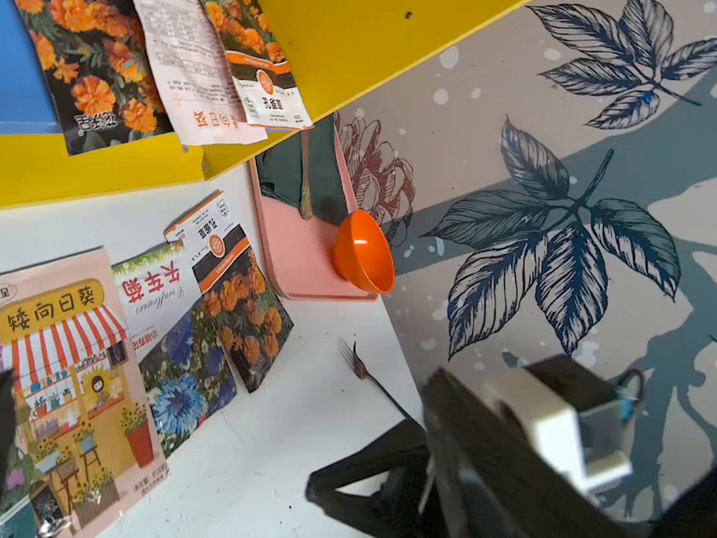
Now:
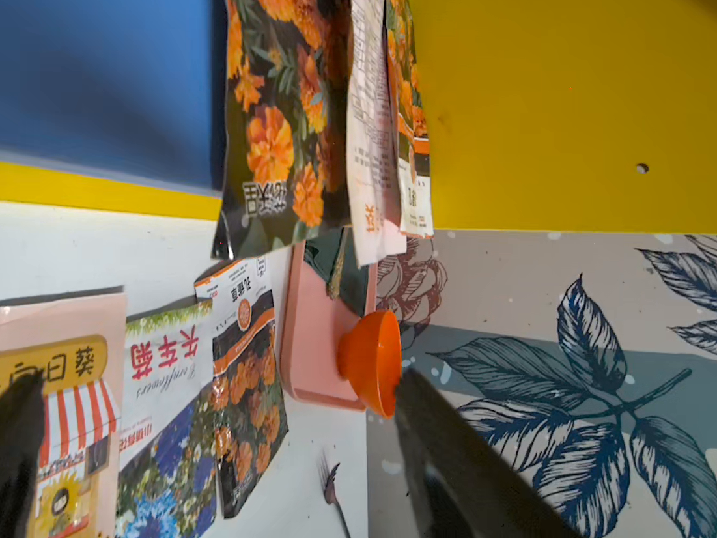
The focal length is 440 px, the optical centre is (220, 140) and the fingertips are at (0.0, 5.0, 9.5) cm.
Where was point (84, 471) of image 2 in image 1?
[110, 364]
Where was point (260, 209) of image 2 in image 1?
[94, 127]
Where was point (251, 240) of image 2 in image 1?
[86, 141]
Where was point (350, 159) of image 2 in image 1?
[163, 88]
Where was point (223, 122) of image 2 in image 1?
[48, 90]
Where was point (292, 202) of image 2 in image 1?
[123, 121]
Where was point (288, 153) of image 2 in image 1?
[109, 96]
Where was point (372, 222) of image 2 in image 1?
[203, 121]
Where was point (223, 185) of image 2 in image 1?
[59, 119]
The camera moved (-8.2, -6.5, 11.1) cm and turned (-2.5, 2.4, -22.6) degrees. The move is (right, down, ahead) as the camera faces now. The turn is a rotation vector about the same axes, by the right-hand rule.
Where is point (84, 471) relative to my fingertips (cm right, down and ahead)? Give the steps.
In image 1: (110, 364)
Lens distortion: small
With the camera's turn undone = (110, 364) rotated by (2.5, -2.4, 22.6) degrees = (19, 282)
Parallax in y = 282 - 471 = -189 px
Pixels from centre = 282 - 140 = 142 px
Depth = (focal length * move down - pixels from centre * move ahead) / parallax = (440 * (-6.5) - 142 * 11.1) / (-189) = (-2860 - 1576.2) / (-189) = -4436.2 / (-189) = 23.5 cm
Right of the camera ~ -7.2 cm
Down from the camera ~ 16.6 cm
From the fingertips = (right, down, depth) - fingertips = (-7.2, 16.6, 23.5) - (0.0, 5.0, 9.5) = (-7.2, 11.6, 14.0) cm
Is that point where the fingertips would close? no
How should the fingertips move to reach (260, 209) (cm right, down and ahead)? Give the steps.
In image 1: (94, 127)
Lens distortion: small
With the camera's turn undone = (94, 127) rotated by (2.5, -2.4, 22.6) degrees = (92, 56)
Parallax in x = 92 - 260 = -168 px
Pixels from centre = 92 - 220 = -128 px
Depth = (focal length * move right - pixels from centre * move ahead) / parallax = (440 * (-8.2) - (-128) * 11.1) / (-168) = (-3608 - (-1420.8)) / (-168) = -2187.2 / (-168) = 13.0 cm
Right of the camera = (x - centre x) * depth / focal length = (260 - 220) * 13.0 / 440 = 1.2 cm
Down from the camera = (y - centre y) * depth / focal length = (209 - 140) * 13.0 / 440 = 2.0 cm
From the fingertips = (right, down, depth) - fingertips = (1.2, 2.0, 13.0) - (0.0, 5.0, 9.5) = (1.2, -3.0, 3.5) cm
Is that point where the fingertips would close? no
